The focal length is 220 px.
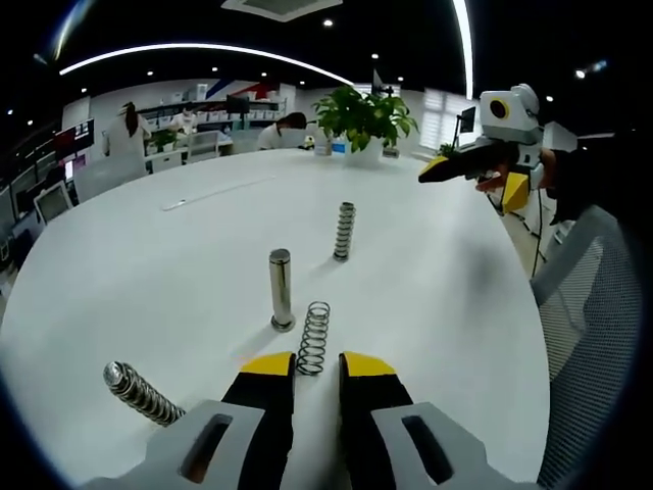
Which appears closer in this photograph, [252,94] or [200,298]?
[200,298]

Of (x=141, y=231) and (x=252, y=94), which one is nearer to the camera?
(x=141, y=231)

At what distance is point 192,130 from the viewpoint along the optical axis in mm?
3120

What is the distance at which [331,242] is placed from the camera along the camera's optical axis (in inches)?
9.75

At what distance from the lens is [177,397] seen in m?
0.083

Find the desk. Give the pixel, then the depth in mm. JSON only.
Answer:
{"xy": [459, 306], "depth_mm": 165}

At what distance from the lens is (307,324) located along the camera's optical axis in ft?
0.467

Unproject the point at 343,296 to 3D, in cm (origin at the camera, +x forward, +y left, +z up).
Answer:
(17.3, -1.7, -3.5)

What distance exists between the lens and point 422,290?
0.184 meters

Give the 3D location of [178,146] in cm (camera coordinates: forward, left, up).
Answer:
(250.4, 224.4, 166.7)

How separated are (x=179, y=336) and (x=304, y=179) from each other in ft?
1.541

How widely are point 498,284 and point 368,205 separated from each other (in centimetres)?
25.2

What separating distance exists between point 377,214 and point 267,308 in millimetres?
247

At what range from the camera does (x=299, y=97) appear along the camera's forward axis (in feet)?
19.127

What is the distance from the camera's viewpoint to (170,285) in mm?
162

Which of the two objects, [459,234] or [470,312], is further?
[459,234]

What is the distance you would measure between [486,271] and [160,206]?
55.5cm

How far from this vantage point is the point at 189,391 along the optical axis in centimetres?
8.9
